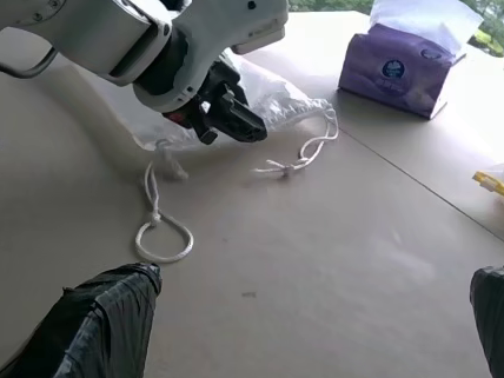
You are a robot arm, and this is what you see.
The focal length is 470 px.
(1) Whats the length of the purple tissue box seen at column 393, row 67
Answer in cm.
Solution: 11.7 cm
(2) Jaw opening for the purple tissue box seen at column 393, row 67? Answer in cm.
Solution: 7.7 cm
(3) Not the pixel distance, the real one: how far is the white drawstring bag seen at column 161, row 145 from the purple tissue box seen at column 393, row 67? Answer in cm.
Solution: 28.3 cm
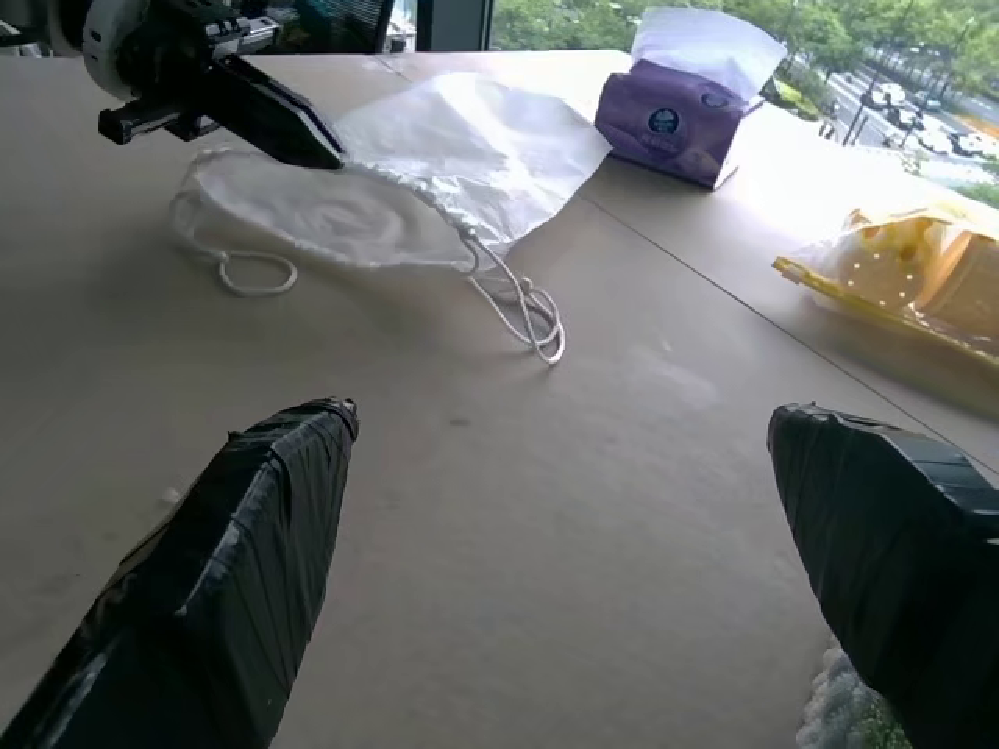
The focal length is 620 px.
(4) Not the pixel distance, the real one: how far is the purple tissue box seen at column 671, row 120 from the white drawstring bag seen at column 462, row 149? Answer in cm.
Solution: 19.7 cm
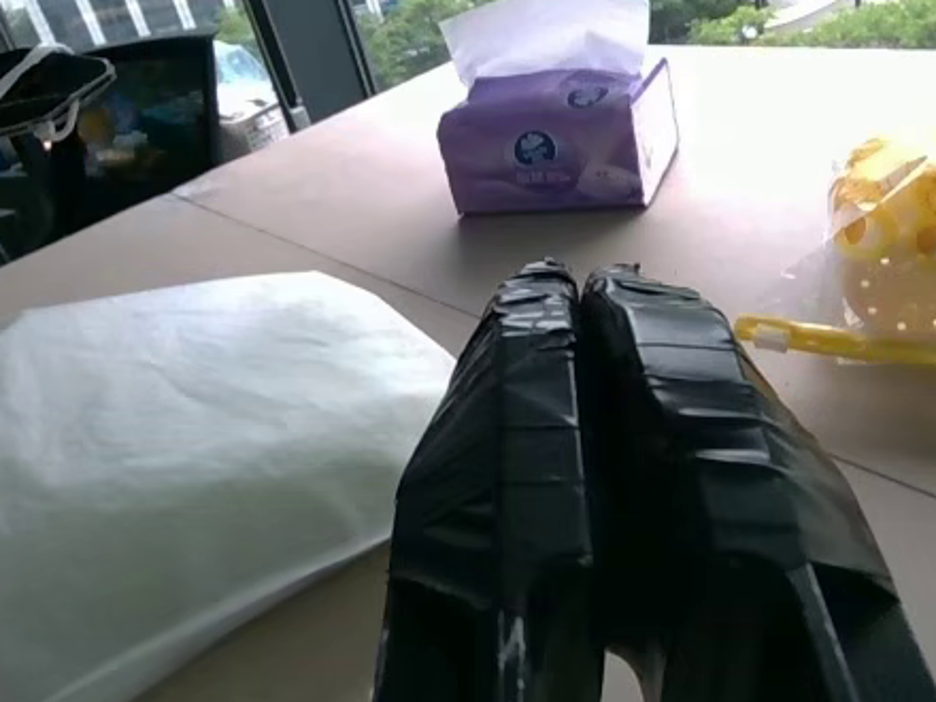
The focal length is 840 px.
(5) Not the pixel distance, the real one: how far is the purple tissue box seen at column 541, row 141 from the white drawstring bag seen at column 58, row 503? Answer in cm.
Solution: 29.5 cm
